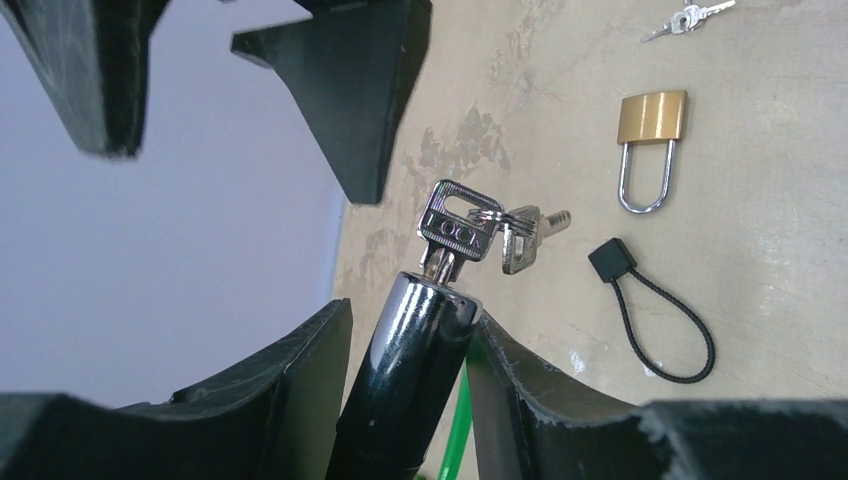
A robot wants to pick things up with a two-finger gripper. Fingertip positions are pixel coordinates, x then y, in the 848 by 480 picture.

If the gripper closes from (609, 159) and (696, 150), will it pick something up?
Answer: No

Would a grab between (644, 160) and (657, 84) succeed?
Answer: Yes

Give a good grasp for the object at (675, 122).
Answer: [[612, 128], [699, 117]]

